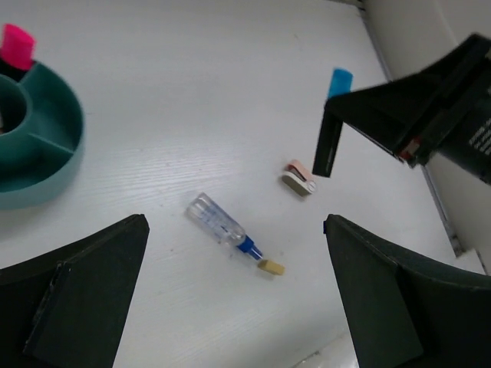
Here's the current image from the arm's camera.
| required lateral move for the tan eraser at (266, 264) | right |
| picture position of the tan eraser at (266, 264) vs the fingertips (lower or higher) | lower |
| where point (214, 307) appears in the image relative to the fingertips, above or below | below |
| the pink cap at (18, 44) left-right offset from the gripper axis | left: 20.4 centimetres |
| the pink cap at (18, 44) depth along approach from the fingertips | 19.4 centimetres |
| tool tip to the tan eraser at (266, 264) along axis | 11.1 centimetres |
